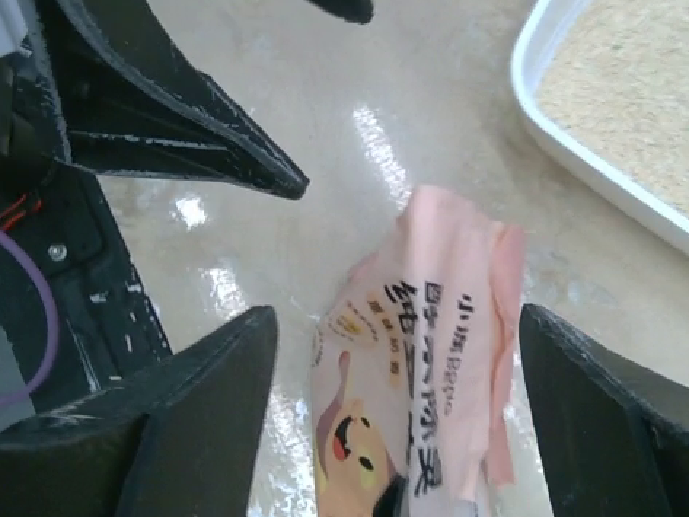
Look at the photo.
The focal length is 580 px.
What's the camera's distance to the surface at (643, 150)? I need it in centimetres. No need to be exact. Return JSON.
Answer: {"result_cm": 46}
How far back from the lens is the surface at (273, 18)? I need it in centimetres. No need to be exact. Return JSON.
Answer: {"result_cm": 52}
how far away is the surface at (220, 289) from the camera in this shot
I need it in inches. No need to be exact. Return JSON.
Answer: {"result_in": 19}
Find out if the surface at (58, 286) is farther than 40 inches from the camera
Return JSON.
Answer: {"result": false}
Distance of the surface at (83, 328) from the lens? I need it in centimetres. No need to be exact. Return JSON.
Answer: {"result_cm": 48}
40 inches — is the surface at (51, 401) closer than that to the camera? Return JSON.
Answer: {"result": true}
